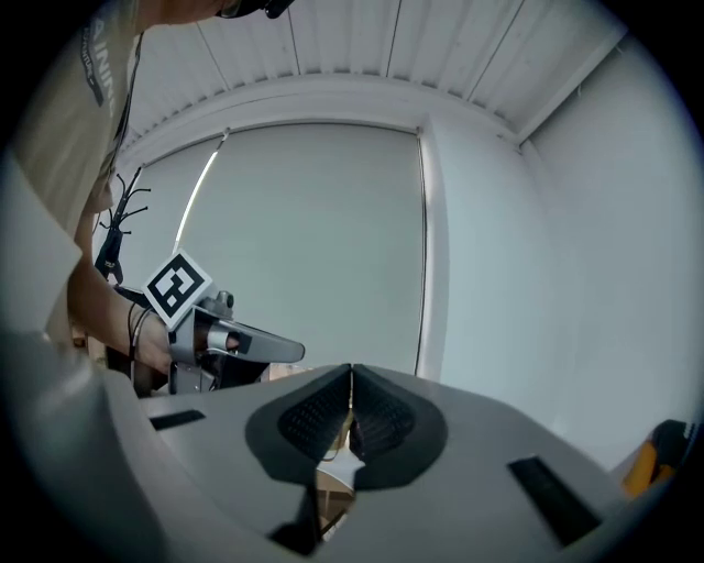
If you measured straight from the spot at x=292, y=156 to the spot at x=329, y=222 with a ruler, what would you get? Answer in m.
0.585 meters
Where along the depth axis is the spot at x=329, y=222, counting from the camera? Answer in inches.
37.3 inches
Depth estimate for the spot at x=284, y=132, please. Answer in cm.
96.2 centimeters
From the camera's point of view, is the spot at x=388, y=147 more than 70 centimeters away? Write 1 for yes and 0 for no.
1
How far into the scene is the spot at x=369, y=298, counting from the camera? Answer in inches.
37.1 inches
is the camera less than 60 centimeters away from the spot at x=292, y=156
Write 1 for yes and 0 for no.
0
